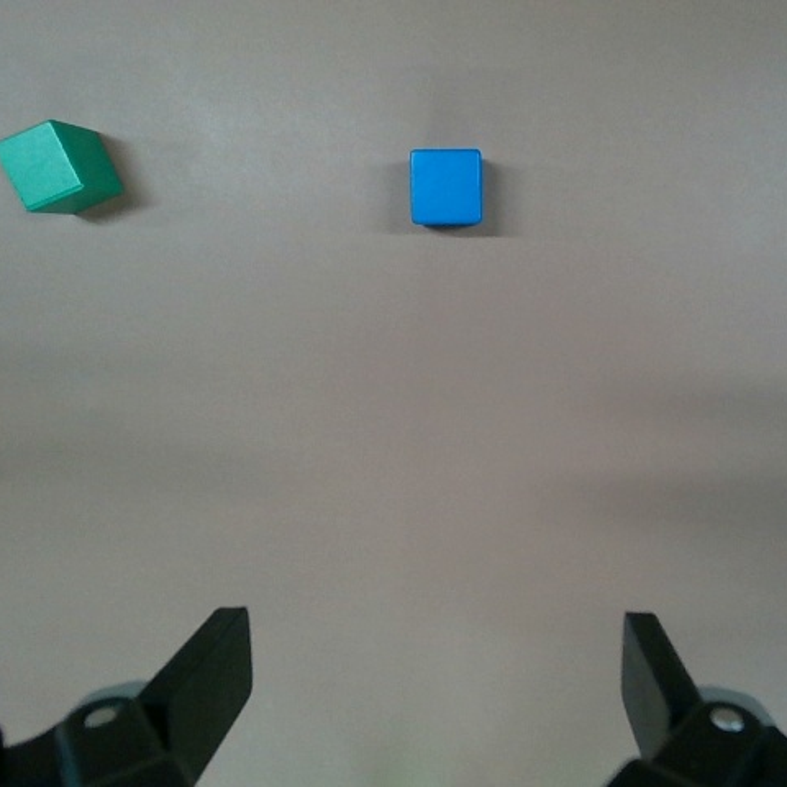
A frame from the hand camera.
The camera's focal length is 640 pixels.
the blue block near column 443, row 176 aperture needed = 2.0 inches.
